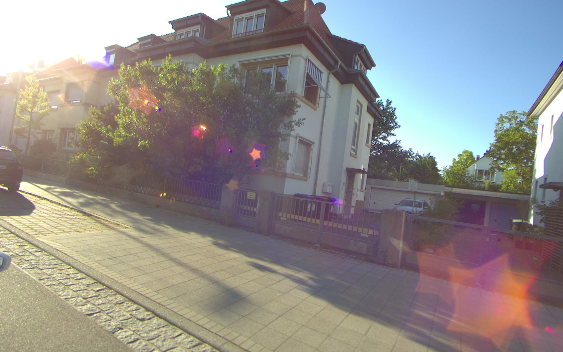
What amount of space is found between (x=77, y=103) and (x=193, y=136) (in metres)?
12.9

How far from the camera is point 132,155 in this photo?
39.3ft

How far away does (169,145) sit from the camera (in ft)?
31.7

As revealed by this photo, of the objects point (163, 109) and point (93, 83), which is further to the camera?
point (93, 83)

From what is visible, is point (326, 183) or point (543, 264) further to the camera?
point (326, 183)

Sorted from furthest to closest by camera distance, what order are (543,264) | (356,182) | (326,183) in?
(356,182) → (326,183) → (543,264)

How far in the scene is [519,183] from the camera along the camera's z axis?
3225 cm

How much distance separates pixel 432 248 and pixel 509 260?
7.82 feet

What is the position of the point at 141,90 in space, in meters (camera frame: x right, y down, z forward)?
(-4.99, -3.20, 10.25)

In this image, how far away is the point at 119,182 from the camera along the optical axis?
11.7 m

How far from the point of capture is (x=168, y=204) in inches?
397

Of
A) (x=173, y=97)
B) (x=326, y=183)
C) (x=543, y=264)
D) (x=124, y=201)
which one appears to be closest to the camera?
(x=543, y=264)

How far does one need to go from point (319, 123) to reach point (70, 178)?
481 inches

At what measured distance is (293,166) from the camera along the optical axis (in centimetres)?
1156

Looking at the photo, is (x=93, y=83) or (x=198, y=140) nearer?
(x=198, y=140)

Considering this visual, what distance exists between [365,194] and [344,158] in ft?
36.0

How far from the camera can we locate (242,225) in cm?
861

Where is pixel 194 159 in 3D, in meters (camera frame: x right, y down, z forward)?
(-3.31, -0.90, 10.89)

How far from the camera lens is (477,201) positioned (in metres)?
22.5

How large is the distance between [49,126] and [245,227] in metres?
23.1

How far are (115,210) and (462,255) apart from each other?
10.4 m

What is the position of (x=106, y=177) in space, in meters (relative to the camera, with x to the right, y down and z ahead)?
(-7.79, -0.28, 12.78)

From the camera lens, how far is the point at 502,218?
2155 centimetres
